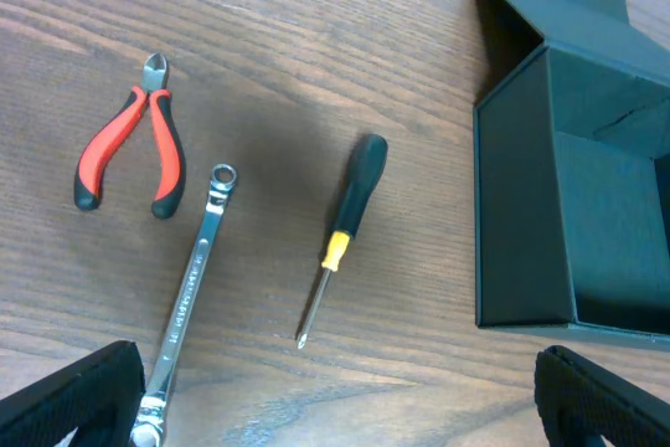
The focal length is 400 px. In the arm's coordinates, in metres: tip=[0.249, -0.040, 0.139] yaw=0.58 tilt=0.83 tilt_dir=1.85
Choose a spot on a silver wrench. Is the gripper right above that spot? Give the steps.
Silver wrench: pixel (151, 417)
Where the gripper would land: (258, 361)
Gap right in the picture ≈ -0.053 m
Gap up in the picture ≈ -0.028 m
Picture right, in the arm's axes = (cos(yaw), sin(yaw)) = (cos(0.58), sin(0.58)) = (0.836, 0.548)
Picture up, in the arm's axes = (-sin(yaw), cos(yaw)) = (-0.548, 0.836)
Move = gap right * picture right + gap up * picture up = -0.053 * (0.836, 0.548) + (-0.028) * (-0.548, 0.836) = (-0.029, -0.052) m
New position = tip + move = (0.249, -0.040) + (-0.029, -0.052) = (0.220, -0.092) m
Distance to move = sqrt((-0.029)^2 + (-0.052)^2) = 0.060 m
Lined up (within 0.02 m)? 0.060 >= 0.02, so no
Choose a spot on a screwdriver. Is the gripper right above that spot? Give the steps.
Screwdriver: pixel (369, 155)
Where the gripper would land: (258, 361)
Gap right in the picture ≈ 0.061 m
Gap up in the picture ≈ 0.132 m
Picture right, in the arm's axes = (cos(yaw), sin(yaw)) = (cos(0.58), sin(0.58)) = (0.836, 0.548)
Picture up, in the arm's axes = (-sin(yaw), cos(yaw)) = (-0.548, 0.836)
Move = gap right * picture right + gap up * picture up = 0.061 * (0.836, 0.548) + 0.132 * (-0.548, 0.836) = (-0.021, 0.144) m
New position = tip + move = (0.249, -0.040) + (-0.021, 0.144) = (0.228, 0.104) m
Distance to move = sqrt((-0.021)^2 + 0.144^2) = 0.146 m
Lined up (within 0.02 m)? 0.146 >= 0.02, so no
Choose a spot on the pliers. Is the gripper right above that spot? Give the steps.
Pliers: pixel (104, 144)
Where the gripper would land: (258, 361)
Gap right in the picture ≈ -0.097 m
Gap up in the picture ≈ 0.118 m
Picture right, in the arm's axes = (cos(yaw), sin(yaw)) = (cos(0.58), sin(0.58)) = (0.836, 0.548)
Picture up, in the arm's axes = (-sin(yaw), cos(yaw)) = (-0.548, 0.836)
Move = gap right * picture right + gap up * picture up = -0.097 * (0.836, 0.548) + 0.118 * (-0.548, 0.836) = (-0.146, 0.045) m
New position = tip + move = (0.249, -0.040) + (-0.146, 0.045) = (0.103, 0.005) m
Distance to move = sqrt((-0.146)^2 + 0.045^2) = 0.153 m
Lined up (within 0.02 m)? 0.153 >= 0.02, so no
